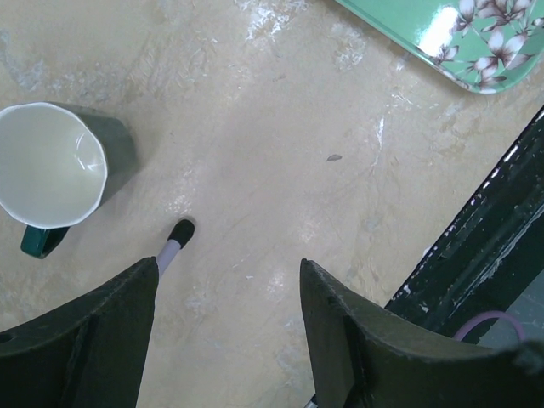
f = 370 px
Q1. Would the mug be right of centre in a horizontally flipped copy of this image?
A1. yes

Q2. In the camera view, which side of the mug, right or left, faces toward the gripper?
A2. right

